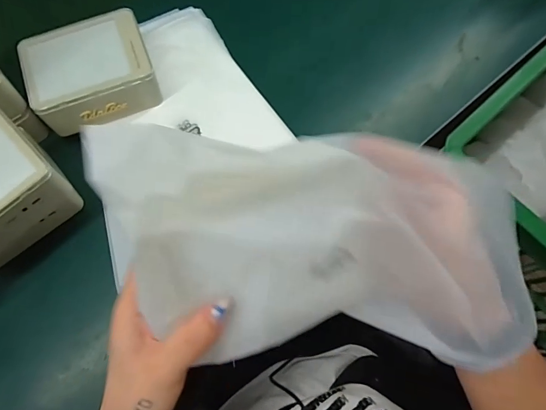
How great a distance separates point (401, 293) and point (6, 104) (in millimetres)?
420

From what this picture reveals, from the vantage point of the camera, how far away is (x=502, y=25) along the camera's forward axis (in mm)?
555

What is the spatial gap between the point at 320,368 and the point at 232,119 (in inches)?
13.16

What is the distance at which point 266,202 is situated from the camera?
0.680 feet

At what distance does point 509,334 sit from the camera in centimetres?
25.3

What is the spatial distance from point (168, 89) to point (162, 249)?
31.9cm

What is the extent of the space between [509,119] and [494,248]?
42.5 cm

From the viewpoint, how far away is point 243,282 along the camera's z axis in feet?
0.688

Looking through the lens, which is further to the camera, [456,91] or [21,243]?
[456,91]

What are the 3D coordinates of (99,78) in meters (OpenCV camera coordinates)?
(-0.192, -0.138, 0.383)

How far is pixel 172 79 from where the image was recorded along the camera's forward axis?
0.453 metres

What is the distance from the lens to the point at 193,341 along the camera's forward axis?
0.204m

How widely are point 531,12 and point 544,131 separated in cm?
17.4

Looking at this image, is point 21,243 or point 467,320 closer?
point 467,320

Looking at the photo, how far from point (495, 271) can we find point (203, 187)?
8.17 inches

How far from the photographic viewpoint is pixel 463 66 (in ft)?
1.722

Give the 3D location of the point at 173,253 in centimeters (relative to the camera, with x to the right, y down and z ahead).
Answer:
(-5.5, 2.7, 18.9)

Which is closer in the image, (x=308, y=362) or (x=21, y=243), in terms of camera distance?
(x=21, y=243)

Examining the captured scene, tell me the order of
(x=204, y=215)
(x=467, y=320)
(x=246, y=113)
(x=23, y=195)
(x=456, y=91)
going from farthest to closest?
(x=456, y=91) > (x=246, y=113) > (x=23, y=195) > (x=467, y=320) > (x=204, y=215)

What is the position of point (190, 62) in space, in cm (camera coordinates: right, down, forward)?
(-10.9, -18.4, 46.7)

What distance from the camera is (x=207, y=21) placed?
504mm

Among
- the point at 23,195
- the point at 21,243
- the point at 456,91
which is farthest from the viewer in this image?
the point at 456,91

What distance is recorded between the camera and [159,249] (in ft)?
0.611
